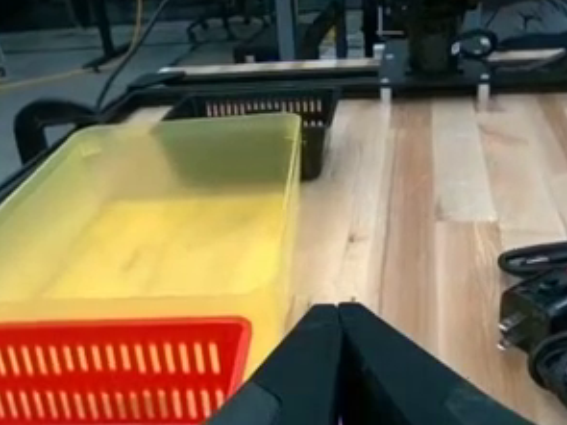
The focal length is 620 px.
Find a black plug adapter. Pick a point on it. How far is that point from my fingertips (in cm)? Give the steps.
Where the fingertips would meet: at (344, 332), depth ≈ 11.0 cm
Black plug adapter: at (544, 302), depth ≈ 30.8 cm
Ahead = object depth - fingertip depth = 30.8 - 11.0 = 19.8 cm
Right of the fingertips ≈ 11.8 cm
Down from the fingertips ≈ 2.0 cm
Distance = sqrt(ahead^2 + right^2 + down^2) = sqrt(19.8^2 + 11.8^2 + 2.0^2) = 23.1 cm
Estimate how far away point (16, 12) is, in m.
4.691
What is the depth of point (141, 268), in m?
0.437
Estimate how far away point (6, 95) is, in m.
4.079
